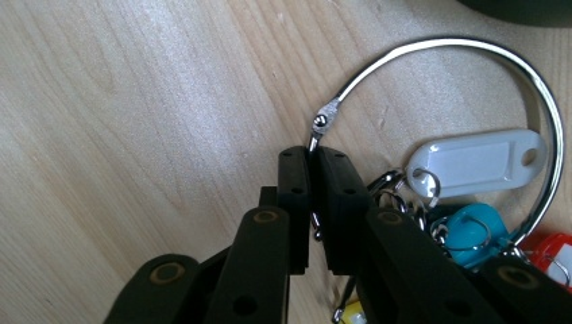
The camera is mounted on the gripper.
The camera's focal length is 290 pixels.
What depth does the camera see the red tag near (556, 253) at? ~107mm
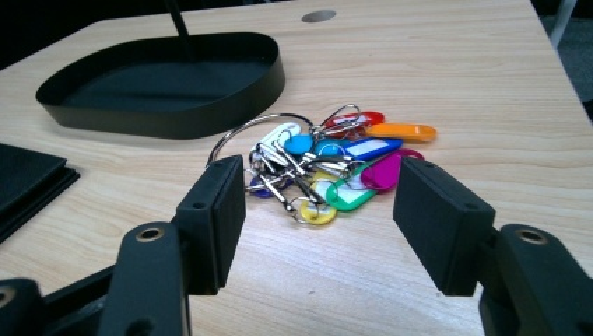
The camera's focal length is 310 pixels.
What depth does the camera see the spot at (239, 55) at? ~366mm
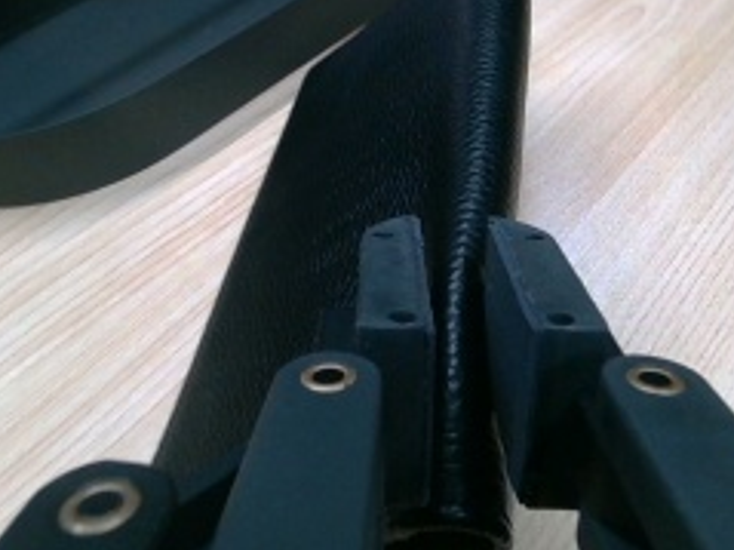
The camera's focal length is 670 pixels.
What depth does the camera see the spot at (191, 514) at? ~65mm
